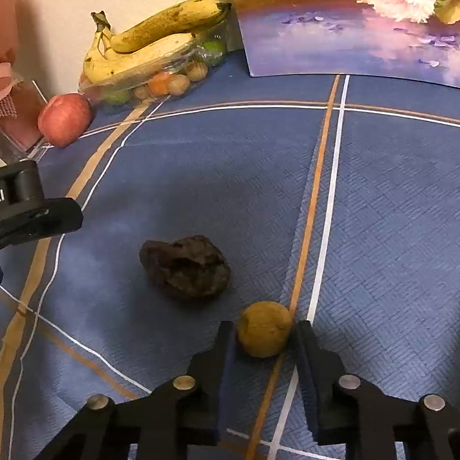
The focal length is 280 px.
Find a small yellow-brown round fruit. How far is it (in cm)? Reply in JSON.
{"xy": [264, 328], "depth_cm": 11.4}
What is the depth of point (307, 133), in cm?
18.3
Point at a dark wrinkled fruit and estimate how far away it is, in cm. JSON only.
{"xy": [185, 267], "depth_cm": 12.3}
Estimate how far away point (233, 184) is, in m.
0.17
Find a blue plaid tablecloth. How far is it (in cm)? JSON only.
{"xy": [424, 226], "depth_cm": 13.2}
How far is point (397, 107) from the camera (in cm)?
18.1
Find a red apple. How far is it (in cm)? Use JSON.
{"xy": [63, 120], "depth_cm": 26.8}
